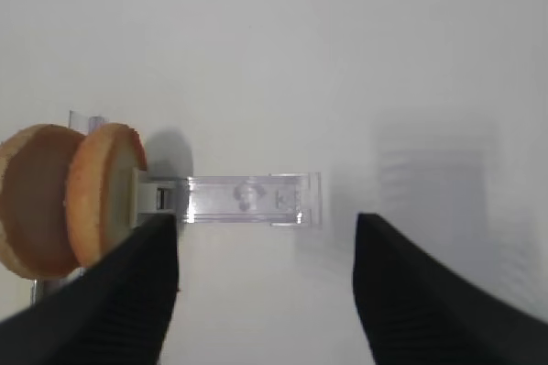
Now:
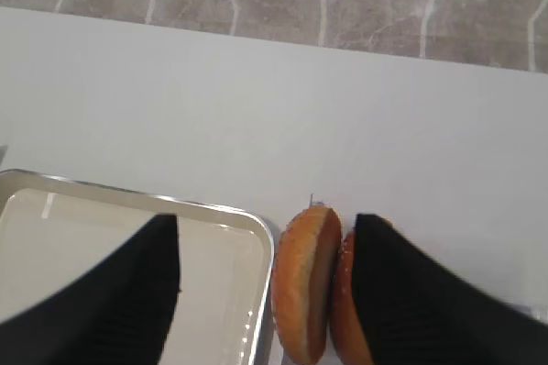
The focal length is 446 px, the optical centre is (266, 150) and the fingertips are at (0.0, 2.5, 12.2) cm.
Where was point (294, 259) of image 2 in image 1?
out of view
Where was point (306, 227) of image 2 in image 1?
[3, 152]
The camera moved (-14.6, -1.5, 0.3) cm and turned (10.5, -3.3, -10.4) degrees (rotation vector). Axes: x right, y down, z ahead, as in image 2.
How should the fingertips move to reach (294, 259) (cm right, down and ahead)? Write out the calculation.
In image 1: out of view, so can't triangulate
Depth by eye ~ 23.8 cm
Right of the camera = (x - centre x) * depth / focal length = (294 - 266) * 23.8 / 446 = 1.5 cm
Down from the camera = (y - centre y) * depth / focal length = (259 - 150) * 23.8 / 446 = 5.8 cm
From the fingertips = (right, down, depth) - fingertips = (1.5, 5.8, 23.8) - (0.0, 2.5, 12.2) = (1.5, 3.3, 11.6) cm
Is that point where the fingertips would close? no
